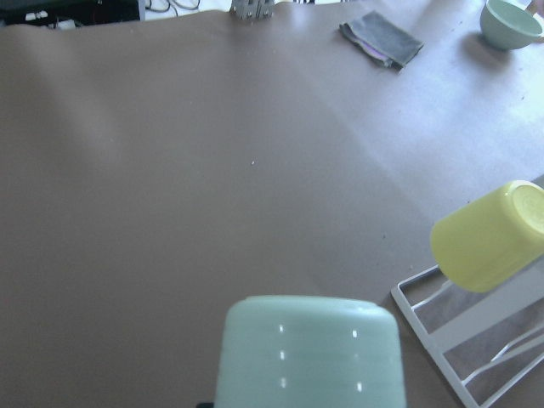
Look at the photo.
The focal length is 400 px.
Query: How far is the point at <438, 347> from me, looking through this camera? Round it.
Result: approximately 38 cm
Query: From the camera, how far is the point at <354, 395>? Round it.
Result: approximately 9 cm
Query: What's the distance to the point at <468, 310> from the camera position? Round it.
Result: approximately 35 cm
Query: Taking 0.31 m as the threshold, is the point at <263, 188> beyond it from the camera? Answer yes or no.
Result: yes
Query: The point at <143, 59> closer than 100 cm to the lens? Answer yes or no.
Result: yes
